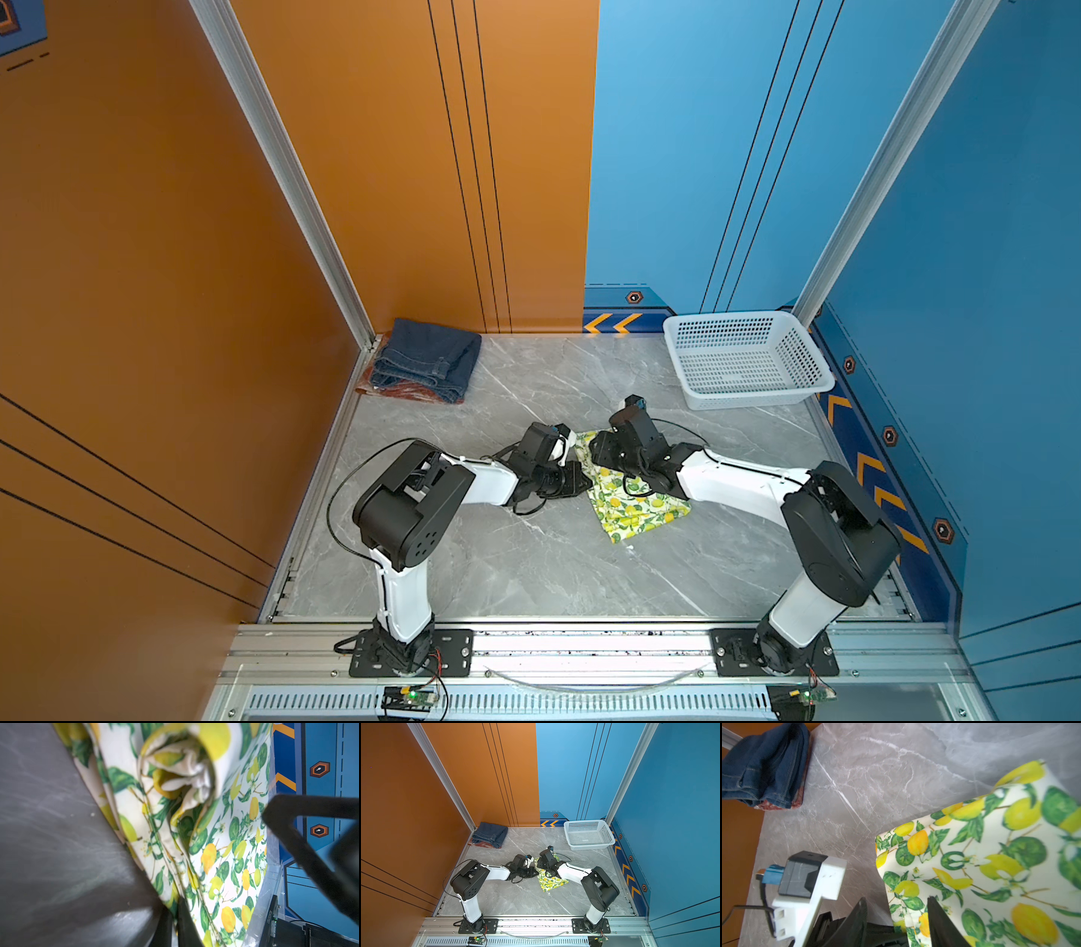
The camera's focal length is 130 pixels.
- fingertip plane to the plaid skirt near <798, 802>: 0.27 metres
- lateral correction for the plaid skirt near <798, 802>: left
